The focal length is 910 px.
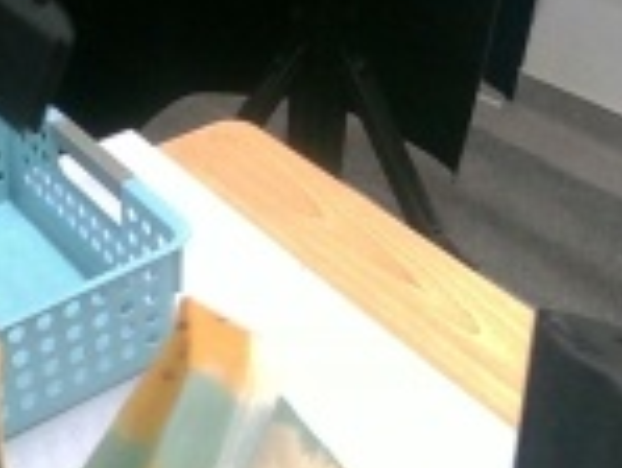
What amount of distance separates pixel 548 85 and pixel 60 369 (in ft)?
5.531

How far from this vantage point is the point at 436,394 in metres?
0.472

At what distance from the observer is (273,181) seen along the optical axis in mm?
667

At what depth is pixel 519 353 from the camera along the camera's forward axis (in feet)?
1.777

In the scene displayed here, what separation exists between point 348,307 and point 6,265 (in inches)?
8.29

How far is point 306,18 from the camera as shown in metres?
1.567

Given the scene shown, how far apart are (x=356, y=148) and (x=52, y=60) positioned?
181.8 cm

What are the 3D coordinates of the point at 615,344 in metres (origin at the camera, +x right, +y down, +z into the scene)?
(0.029, 0.011, 0.094)

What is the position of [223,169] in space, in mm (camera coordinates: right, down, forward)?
(-67, -47, 677)

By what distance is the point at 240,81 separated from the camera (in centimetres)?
174.6

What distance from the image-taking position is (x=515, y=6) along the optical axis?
6.352 feet

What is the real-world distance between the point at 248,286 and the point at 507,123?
1.502m

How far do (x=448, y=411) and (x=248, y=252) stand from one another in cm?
16.9

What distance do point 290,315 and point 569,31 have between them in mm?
1512

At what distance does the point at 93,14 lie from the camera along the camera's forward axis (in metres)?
1.455

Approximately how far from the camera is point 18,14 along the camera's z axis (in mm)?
168

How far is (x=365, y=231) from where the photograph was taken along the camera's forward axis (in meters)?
0.627

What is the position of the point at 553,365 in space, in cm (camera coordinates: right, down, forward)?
(2.4, 1.4, 9.5)
